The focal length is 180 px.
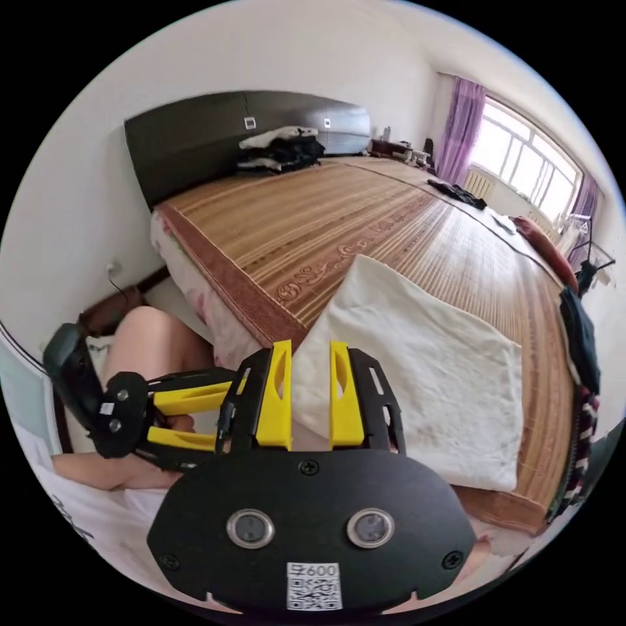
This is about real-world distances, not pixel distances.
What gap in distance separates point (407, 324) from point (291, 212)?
1.673ft

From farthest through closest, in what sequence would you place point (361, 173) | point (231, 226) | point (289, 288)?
point (361, 173)
point (231, 226)
point (289, 288)

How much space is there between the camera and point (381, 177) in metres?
0.932

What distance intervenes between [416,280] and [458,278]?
0.177 meters

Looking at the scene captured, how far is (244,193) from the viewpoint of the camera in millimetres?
677

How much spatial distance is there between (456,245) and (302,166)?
99.2 cm

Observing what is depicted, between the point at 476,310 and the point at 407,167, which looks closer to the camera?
the point at 476,310

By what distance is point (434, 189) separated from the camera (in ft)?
3.177

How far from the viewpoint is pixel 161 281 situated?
1344mm

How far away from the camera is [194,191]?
81.3 centimetres

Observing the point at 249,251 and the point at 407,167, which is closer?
the point at 249,251

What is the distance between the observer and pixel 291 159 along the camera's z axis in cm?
80.6

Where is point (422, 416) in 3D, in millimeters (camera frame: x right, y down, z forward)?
(185, 161, 255)

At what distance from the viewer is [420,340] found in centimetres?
32.3

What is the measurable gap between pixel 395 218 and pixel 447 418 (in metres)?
0.671

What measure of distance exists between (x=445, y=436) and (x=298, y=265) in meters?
0.453

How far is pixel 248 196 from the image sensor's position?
0.654 m

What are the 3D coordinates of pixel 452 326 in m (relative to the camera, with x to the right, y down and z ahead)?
(0.310, 0.012, 0.342)

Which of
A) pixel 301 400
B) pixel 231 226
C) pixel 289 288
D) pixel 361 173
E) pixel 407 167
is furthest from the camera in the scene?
pixel 407 167

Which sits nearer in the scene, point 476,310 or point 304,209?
point 476,310

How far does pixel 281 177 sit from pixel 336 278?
851mm

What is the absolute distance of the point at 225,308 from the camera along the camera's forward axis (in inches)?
13.73

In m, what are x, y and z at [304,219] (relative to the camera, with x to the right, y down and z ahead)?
(-0.029, -0.326, 0.539)
